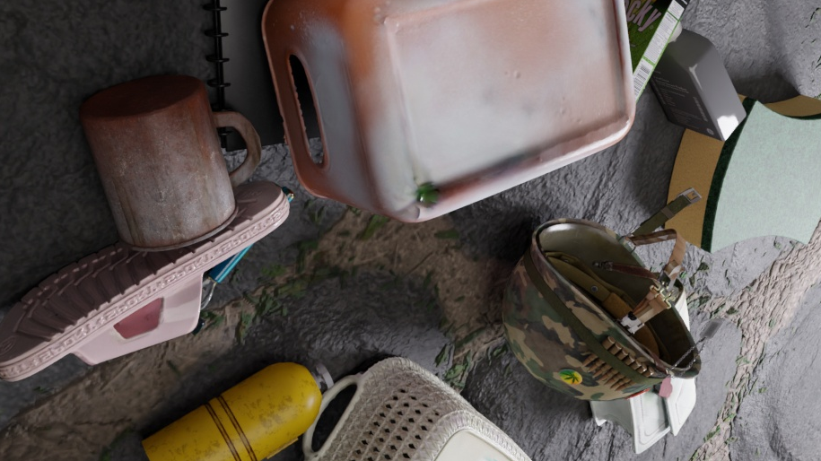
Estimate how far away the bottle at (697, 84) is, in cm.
91.6
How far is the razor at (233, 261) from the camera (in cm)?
70.6
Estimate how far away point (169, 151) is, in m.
0.57
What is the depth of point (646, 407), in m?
1.00
